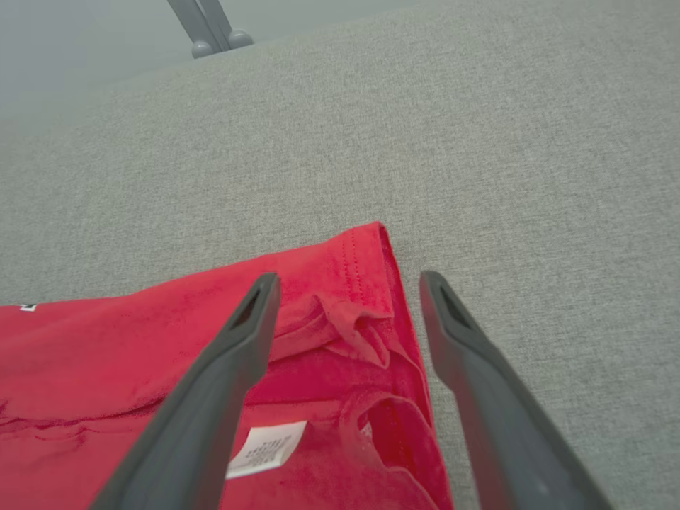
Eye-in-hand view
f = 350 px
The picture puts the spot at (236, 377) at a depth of 0.074 m.
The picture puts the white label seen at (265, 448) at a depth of 0.135 m.
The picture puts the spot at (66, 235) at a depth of 0.242 m.
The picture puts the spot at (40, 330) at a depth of 0.194 m.
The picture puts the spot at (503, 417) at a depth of 0.064 m.
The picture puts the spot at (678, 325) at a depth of 0.156 m.
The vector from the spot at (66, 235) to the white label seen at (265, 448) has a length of 0.216 m.
